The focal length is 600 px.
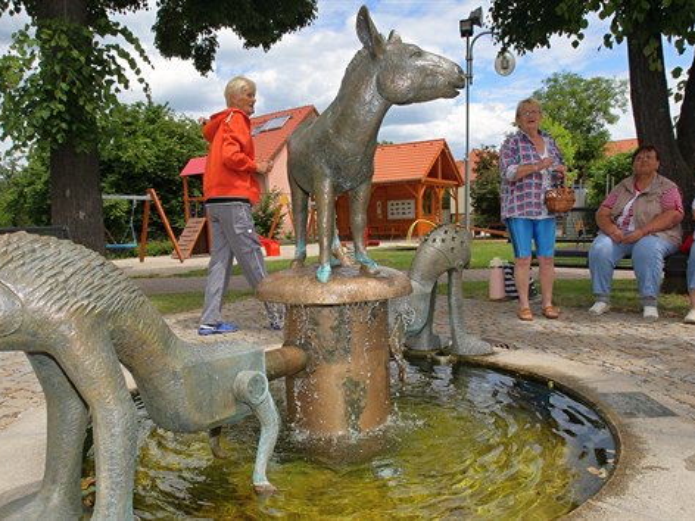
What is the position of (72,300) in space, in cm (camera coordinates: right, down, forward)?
(-66, 10, 141)

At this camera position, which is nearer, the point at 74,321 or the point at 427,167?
the point at 74,321

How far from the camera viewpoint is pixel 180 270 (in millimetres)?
13116

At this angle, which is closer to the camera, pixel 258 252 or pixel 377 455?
pixel 377 455

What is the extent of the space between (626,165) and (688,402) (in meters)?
38.0

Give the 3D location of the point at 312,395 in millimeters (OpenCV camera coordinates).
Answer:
(-151, 587, 2604)

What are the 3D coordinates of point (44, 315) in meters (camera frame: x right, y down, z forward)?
(-0.70, 0.13, 1.37)

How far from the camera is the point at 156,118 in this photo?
85.8ft

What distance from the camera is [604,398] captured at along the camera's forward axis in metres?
2.95

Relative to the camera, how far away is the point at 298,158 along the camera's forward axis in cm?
263

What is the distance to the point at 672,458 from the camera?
2.17m

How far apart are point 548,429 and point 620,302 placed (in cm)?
413

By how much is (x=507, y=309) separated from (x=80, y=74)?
5.21 m

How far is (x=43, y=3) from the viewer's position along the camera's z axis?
6930mm

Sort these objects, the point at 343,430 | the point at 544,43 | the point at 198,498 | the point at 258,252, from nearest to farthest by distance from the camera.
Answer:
the point at 198,498 < the point at 343,430 < the point at 258,252 < the point at 544,43

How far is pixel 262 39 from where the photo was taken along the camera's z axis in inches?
399

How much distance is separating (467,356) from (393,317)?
0.81 meters

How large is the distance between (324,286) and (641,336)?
3384 millimetres

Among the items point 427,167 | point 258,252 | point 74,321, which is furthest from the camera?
point 427,167

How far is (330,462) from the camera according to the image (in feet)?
8.04

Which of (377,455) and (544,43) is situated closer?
(377,455)

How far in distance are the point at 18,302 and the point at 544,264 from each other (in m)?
4.85

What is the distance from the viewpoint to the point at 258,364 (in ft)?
6.73
